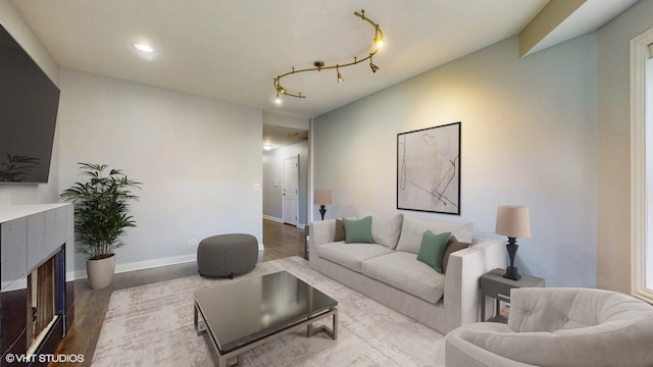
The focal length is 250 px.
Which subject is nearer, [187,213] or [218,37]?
[218,37]

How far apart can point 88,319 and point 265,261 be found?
84.2 inches

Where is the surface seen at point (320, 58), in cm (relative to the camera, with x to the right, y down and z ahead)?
(-7, -151, 298)

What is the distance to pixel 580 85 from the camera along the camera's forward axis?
2178mm

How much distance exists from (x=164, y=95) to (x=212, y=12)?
238 centimetres

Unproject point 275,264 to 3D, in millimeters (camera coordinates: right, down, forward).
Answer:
(-800, 1284, 3922)

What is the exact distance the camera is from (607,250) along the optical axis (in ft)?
6.58

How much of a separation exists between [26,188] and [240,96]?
111 inches

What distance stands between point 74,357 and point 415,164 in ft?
12.7

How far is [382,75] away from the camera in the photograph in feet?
11.5

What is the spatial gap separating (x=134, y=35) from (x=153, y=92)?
1.57 metres

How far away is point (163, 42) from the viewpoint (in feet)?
8.66

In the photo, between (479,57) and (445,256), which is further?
(479,57)

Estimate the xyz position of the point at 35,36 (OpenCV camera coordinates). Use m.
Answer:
(-2.97, -1.50, 2.52)

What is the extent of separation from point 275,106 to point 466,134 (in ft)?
11.1

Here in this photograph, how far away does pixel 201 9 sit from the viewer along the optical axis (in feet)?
7.09

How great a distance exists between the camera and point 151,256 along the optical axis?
12.6 ft

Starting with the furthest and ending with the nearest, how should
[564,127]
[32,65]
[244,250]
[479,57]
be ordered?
[244,250]
[479,57]
[564,127]
[32,65]

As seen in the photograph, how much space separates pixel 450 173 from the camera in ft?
10.2

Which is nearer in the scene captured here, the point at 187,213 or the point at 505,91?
the point at 505,91

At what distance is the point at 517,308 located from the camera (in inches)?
58.2

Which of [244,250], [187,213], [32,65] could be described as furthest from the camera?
[187,213]

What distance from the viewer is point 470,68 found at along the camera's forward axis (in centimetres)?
291
